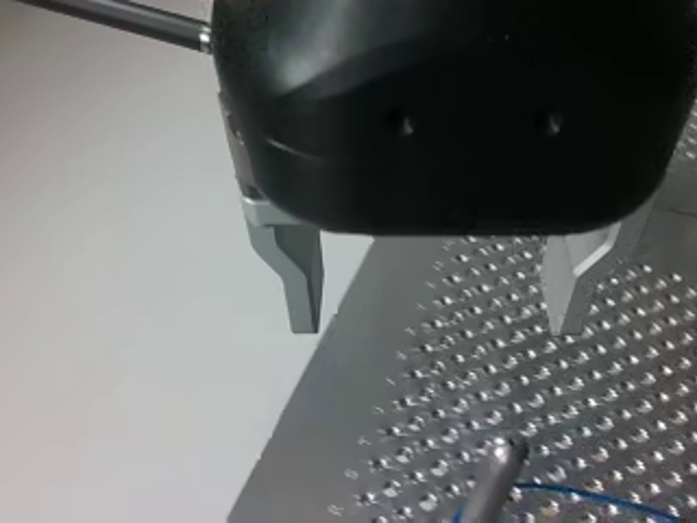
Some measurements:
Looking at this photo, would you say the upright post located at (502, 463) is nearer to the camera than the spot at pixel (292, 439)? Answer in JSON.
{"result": true}
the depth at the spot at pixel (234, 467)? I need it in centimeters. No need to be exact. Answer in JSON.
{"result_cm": 36}
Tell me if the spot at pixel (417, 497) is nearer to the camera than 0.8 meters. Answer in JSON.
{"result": true}
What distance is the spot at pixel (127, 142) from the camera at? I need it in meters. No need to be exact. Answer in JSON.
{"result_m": 0.56}
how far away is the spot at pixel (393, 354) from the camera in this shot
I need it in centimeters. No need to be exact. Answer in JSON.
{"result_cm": 40}
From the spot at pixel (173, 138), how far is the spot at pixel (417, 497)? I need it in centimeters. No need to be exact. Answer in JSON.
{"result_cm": 37}
